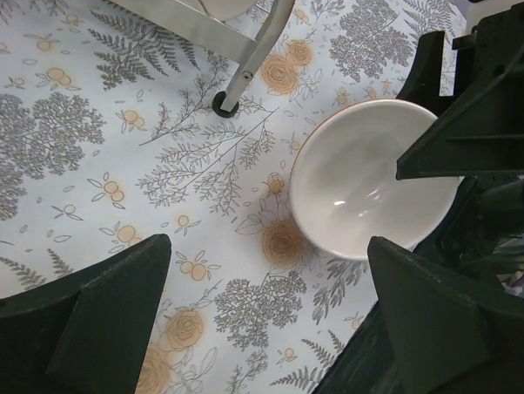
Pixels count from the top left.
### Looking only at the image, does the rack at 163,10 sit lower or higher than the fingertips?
higher

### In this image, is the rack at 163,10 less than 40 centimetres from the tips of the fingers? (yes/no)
yes

